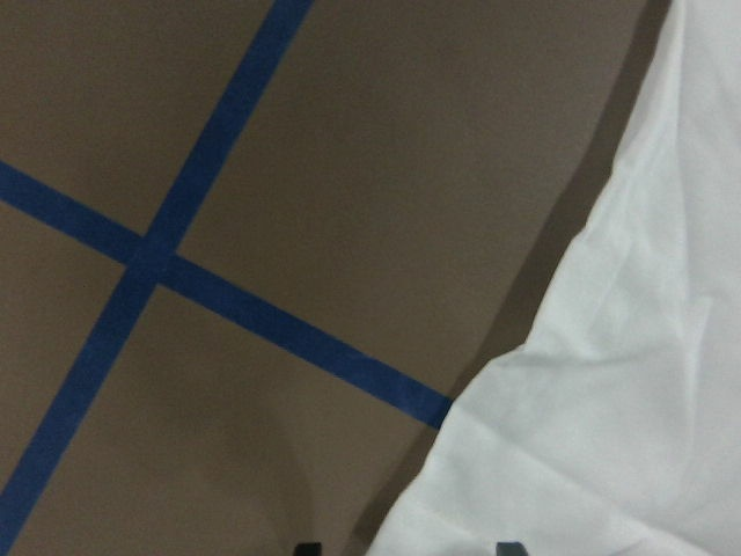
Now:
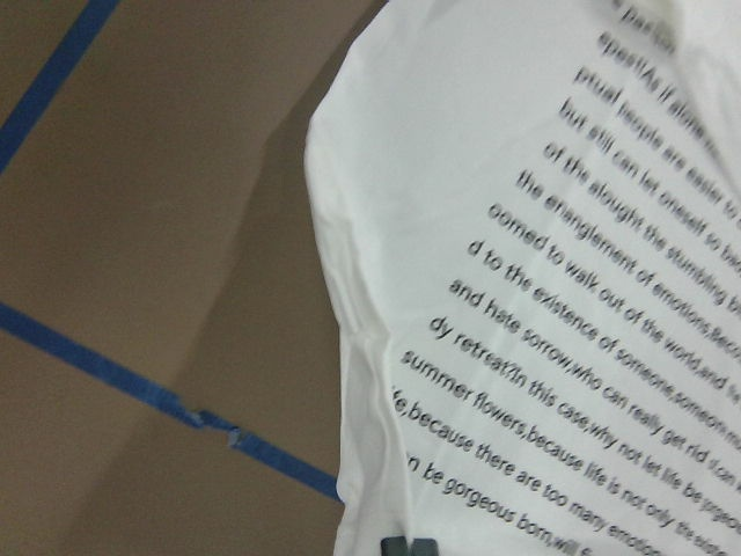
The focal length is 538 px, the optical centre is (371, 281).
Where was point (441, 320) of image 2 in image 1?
out of view
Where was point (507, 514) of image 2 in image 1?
out of view
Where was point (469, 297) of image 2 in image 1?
out of view
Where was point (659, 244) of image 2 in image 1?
out of view
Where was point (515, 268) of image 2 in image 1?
out of view
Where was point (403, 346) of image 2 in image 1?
out of view
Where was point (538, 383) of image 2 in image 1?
out of view
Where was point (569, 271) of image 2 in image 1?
out of view
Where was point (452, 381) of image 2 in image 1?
out of view
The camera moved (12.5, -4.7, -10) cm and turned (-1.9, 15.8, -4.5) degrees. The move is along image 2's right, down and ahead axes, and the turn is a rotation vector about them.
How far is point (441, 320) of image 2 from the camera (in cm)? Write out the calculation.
Match in image 1: out of view, so can't triangulate
Estimated depth ≈ 24.3 cm
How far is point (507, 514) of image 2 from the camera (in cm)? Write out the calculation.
Match in image 1: out of view, so can't triangulate
Estimated depth ≈ 24.9 cm
